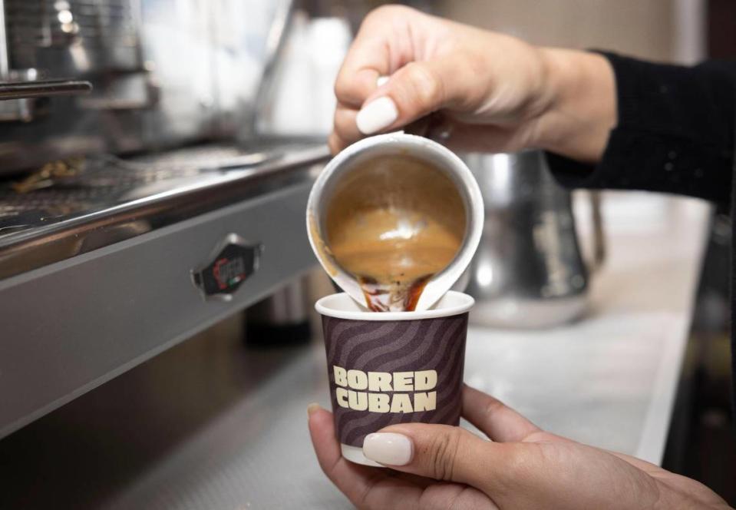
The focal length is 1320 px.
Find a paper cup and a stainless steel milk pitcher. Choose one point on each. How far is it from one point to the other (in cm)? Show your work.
Paper cup: at (392, 365), depth: about 50.0 cm
Stainless steel milk pitcher: at (528, 246), depth: about 81.2 cm
Gap across the image: about 10.1 cm
Depth gap = 81.2 - 50.0 = 31.2 cm
Total distance = sqrt(gap across the image^2 + depth gap^2) = sqrt(10.1^2 + 31.2^2) = 32.8 cm
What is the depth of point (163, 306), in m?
0.56
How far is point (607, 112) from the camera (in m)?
0.74
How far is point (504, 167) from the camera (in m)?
0.82
